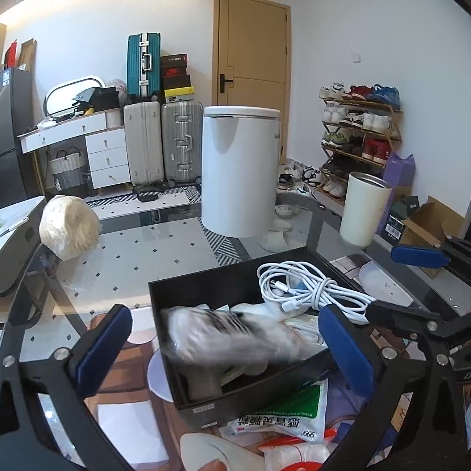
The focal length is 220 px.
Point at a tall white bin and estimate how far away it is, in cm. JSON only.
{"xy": [240, 156], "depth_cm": 32.3}
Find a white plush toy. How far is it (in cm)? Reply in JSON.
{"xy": [69, 223], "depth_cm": 29.0}
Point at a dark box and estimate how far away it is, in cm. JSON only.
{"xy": [232, 285], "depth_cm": 21.6}
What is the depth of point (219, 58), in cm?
176.0
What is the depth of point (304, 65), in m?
1.784
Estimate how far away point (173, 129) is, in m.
1.606
